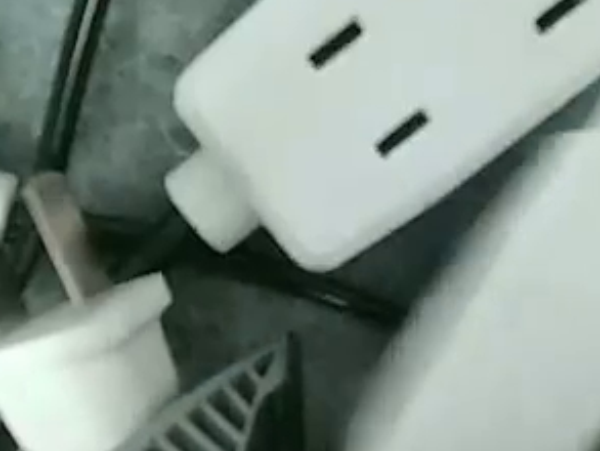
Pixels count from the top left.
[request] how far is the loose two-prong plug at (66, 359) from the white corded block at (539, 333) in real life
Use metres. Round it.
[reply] 0.05
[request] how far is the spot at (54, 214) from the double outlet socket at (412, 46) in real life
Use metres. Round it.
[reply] 0.05
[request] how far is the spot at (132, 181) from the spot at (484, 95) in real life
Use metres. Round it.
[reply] 0.05
